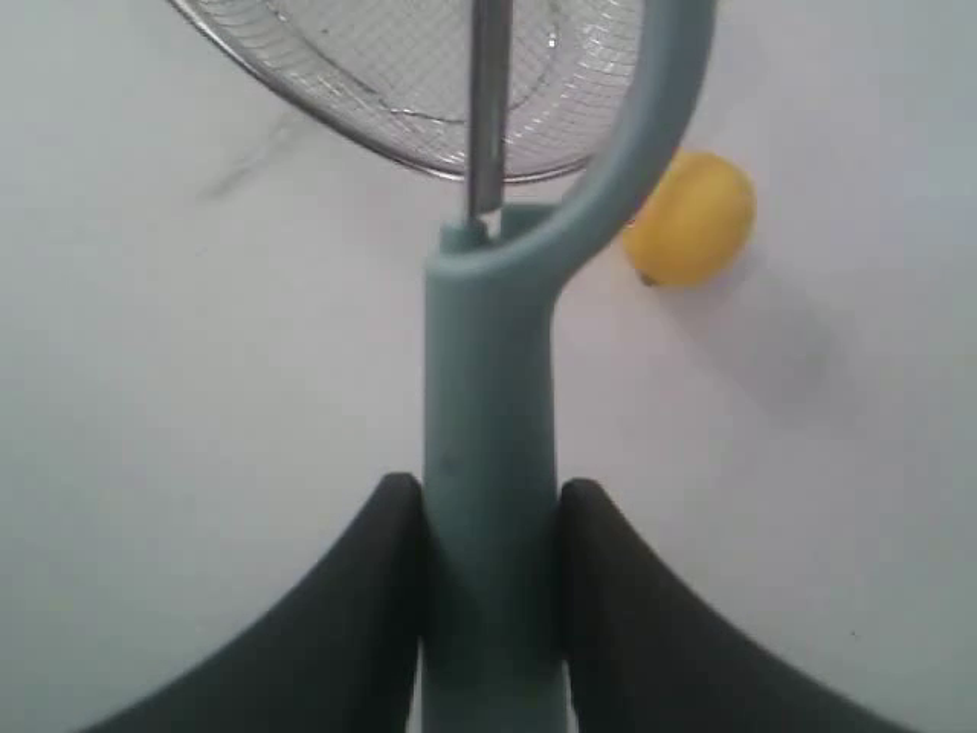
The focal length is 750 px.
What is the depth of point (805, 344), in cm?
40.1
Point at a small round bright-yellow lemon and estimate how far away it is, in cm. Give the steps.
Pixel: (690, 229)
Edges: (653, 281), (735, 165)
Apparent size = sqrt((735 - 653)^2 + (281 - 165)^2) = 142 px
True size ≈ 6.3 cm
Depth = focal length * true size / apparent size = 750 * 6.3 / 142 = 33.3 cm
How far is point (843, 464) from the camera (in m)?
0.40
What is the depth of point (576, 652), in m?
0.10
